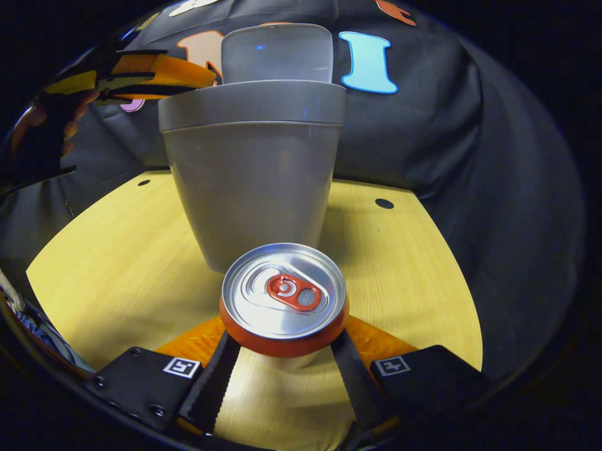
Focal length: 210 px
Of the table at (123, 264) and the plain grey bin at (254, 181), the more distant from the viewpoint is the table.
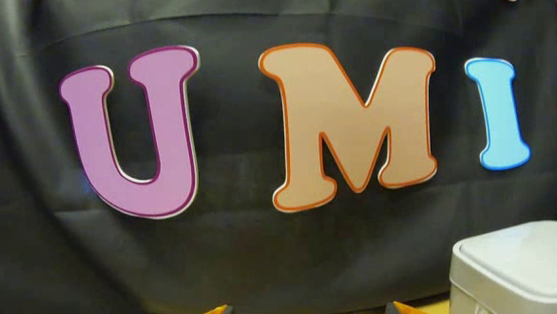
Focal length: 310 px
Of the surface at (144, 22) and the white desktop bin at (528, 290), the more distant from the viewpoint is the surface at (144, 22).
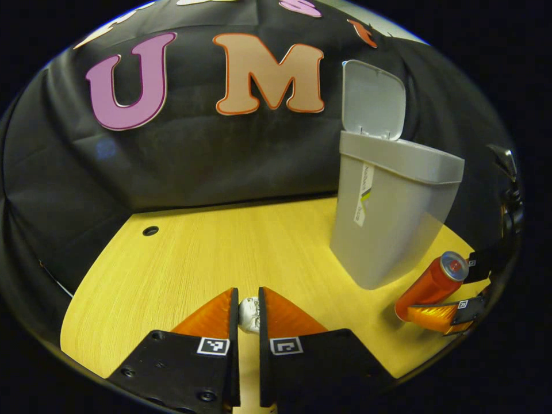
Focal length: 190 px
Of the light wooden table at (238, 241) and the surface at (309, 272), the more distant from the viewpoint is the light wooden table at (238, 241).
